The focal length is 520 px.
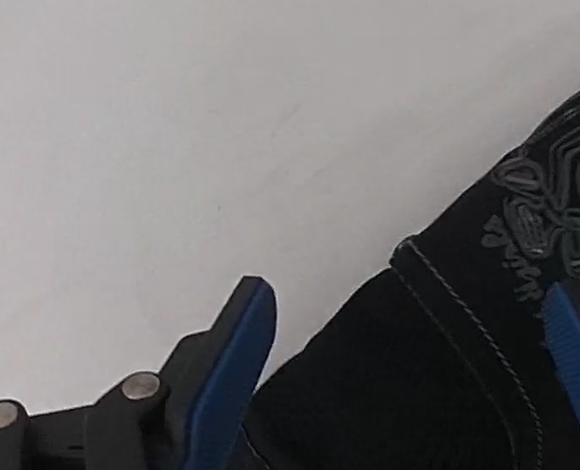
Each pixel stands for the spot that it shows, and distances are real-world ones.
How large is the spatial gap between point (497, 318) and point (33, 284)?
250 mm

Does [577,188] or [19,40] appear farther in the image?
[19,40]

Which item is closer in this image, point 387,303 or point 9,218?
point 387,303

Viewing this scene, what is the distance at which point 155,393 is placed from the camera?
0.083 metres

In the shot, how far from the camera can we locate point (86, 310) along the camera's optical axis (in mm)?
255

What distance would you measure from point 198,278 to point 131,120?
9.2cm

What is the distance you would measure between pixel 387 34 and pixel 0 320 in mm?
280

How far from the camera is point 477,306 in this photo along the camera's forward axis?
0.145 metres

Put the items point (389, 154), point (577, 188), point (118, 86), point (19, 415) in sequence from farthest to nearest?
point (118, 86) → point (389, 154) → point (577, 188) → point (19, 415)

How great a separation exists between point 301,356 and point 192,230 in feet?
0.281

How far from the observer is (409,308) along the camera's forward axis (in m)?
0.154

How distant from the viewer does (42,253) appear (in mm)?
278

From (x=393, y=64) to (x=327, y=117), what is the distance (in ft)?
0.108

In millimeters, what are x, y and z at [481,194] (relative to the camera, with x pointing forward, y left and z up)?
(154, -58, 12)

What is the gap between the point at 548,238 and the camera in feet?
0.459

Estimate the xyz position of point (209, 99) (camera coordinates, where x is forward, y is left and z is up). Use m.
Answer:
(0.234, 0.038, 0.060)

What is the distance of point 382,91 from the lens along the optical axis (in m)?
0.194

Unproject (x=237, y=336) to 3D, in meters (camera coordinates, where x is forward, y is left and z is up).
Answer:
(0.100, 0.011, -0.020)

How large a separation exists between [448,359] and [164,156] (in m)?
0.159

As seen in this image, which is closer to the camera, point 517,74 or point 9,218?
point 517,74

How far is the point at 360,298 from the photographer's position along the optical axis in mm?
163

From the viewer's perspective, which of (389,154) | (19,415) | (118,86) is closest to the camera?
(19,415)

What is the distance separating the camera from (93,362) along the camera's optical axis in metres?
0.249
